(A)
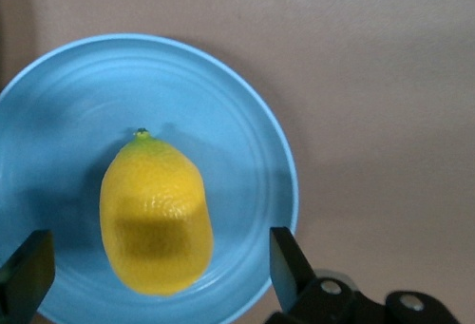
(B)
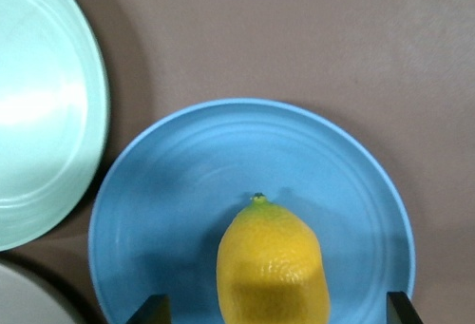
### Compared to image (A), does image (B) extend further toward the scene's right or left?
left

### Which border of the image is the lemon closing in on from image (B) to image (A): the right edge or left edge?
left edge

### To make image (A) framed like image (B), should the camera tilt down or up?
up

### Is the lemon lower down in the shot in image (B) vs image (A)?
yes

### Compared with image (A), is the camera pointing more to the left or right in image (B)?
left

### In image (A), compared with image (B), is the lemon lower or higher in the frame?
higher

